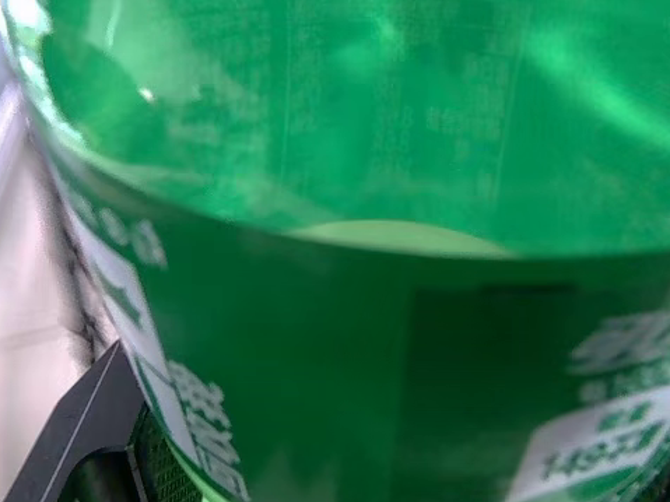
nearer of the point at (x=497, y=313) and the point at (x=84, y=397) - The point at (x=497, y=313)
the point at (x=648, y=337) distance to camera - 0.044 m
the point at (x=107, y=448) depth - 0.060 m
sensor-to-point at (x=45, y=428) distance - 0.061 m
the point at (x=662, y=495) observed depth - 0.065 m
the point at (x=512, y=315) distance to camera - 0.041 m
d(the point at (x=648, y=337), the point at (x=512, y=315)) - 0.012 m
